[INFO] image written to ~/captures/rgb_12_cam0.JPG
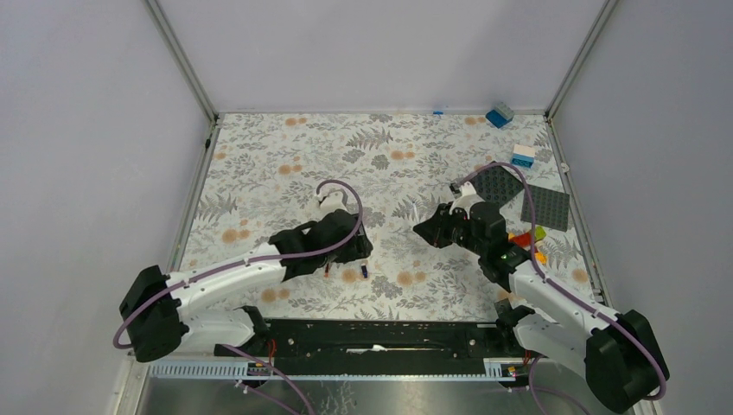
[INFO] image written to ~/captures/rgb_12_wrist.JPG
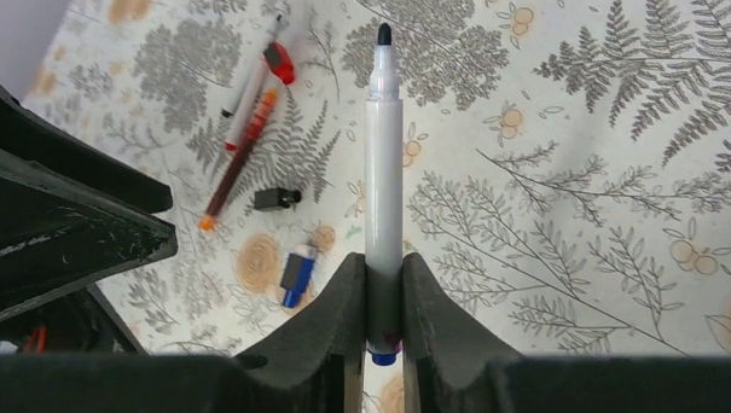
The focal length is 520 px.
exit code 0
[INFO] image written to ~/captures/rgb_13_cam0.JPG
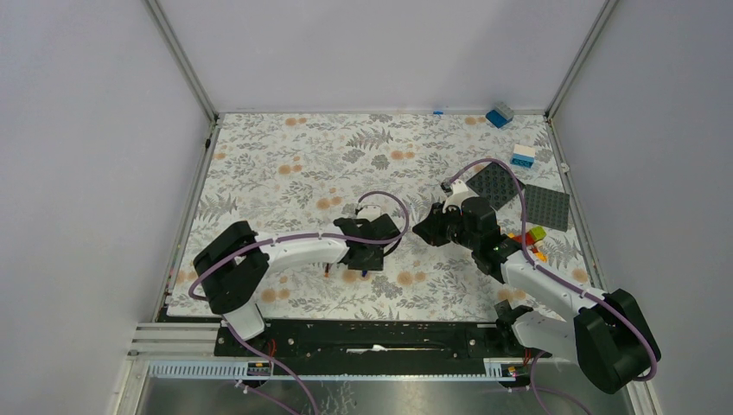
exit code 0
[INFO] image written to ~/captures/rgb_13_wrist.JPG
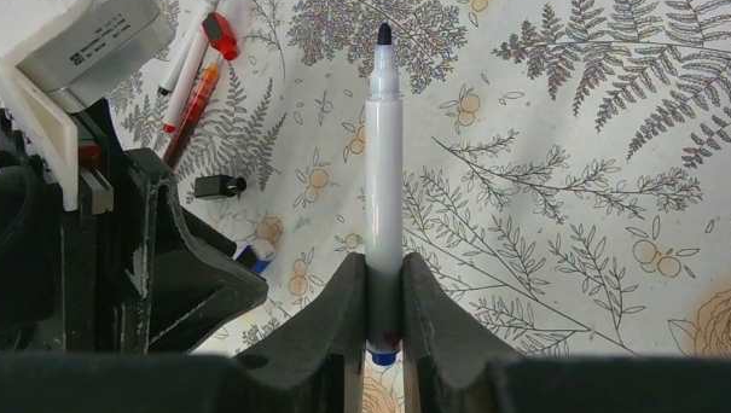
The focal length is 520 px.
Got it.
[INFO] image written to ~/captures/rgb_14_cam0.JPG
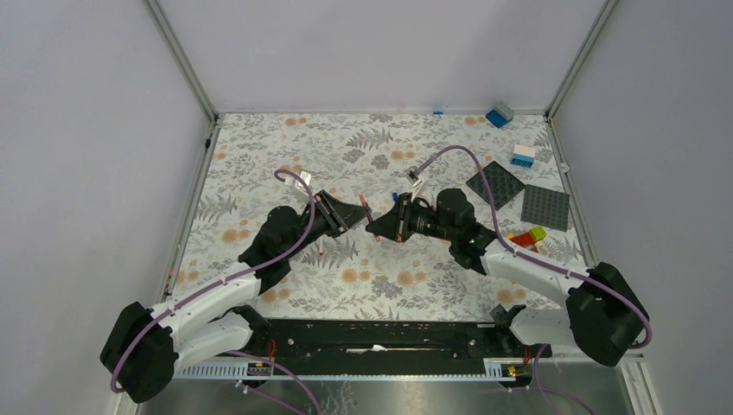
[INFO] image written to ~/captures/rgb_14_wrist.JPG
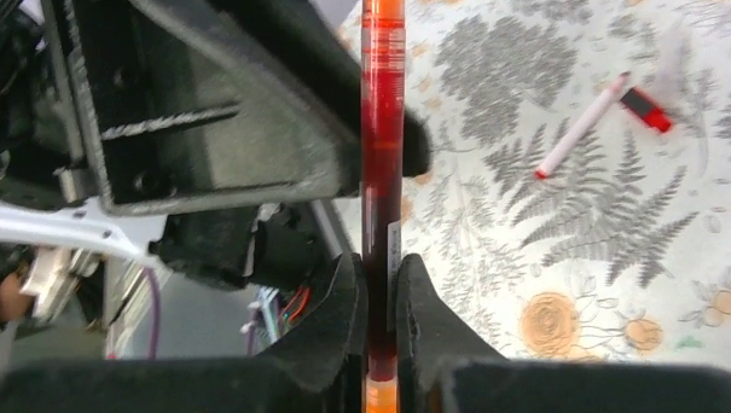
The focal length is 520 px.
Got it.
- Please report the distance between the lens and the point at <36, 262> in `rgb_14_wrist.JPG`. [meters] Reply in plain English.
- Measured from the camera, the point at <36, 262> in `rgb_14_wrist.JPG` is 1.350 metres away.
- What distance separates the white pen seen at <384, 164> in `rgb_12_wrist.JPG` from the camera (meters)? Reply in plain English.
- The camera sees the white pen seen at <384, 164> in `rgb_12_wrist.JPG` at a depth of 0.124 metres.
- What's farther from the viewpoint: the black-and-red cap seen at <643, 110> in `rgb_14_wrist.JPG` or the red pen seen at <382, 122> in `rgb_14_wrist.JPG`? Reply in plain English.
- Between the black-and-red cap seen at <643, 110> in `rgb_14_wrist.JPG` and the red pen seen at <382, 122> in `rgb_14_wrist.JPG`, the greater distance from the camera belongs to the black-and-red cap.
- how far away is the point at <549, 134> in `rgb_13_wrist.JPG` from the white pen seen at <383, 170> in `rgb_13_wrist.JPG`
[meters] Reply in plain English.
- Going straight from the white pen seen at <383, 170> in `rgb_13_wrist.JPG` to the point at <549, 134> in `rgb_13_wrist.JPG` covers 0.137 metres.
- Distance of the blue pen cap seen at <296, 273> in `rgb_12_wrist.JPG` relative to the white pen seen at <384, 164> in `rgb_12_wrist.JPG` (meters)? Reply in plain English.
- The real-world distance between the white pen seen at <384, 164> in `rgb_12_wrist.JPG` and the blue pen cap seen at <296, 273> in `rgb_12_wrist.JPG` is approximately 0.213 metres.
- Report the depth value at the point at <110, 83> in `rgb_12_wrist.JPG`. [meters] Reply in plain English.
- The distance between the lens and the point at <110, 83> in `rgb_12_wrist.JPG` is 0.527 metres.
